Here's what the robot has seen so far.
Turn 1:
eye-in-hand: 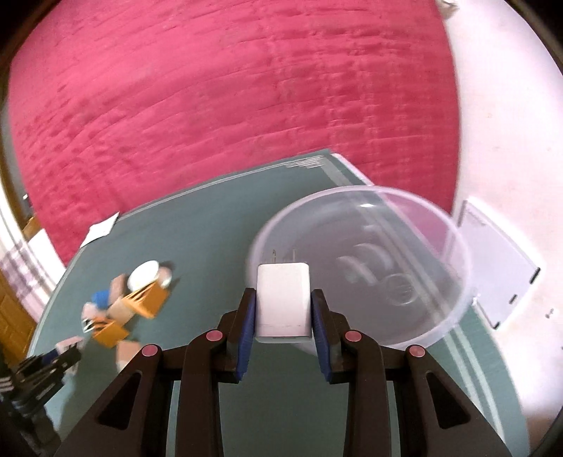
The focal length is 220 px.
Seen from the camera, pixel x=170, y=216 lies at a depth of 421 mm.
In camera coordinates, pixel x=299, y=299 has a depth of 109 mm.
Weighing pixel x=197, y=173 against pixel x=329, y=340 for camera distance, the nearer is pixel x=329, y=340.
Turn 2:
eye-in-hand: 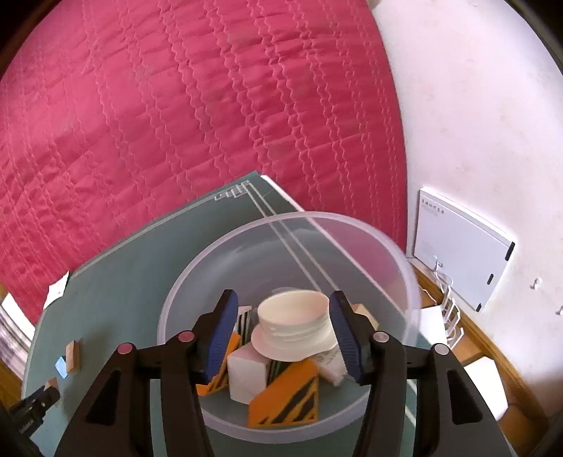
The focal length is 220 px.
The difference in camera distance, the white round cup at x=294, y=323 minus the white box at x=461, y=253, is -428 mm.
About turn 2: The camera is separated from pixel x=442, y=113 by 418 mm.
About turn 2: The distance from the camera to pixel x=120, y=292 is 281 mm.
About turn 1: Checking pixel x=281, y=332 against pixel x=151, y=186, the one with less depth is pixel x=281, y=332.
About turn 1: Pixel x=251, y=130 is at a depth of 477 mm.
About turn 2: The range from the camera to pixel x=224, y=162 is 472 mm.
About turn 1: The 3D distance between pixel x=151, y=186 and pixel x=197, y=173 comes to 147 mm.
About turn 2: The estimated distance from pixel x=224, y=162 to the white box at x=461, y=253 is 779 mm.
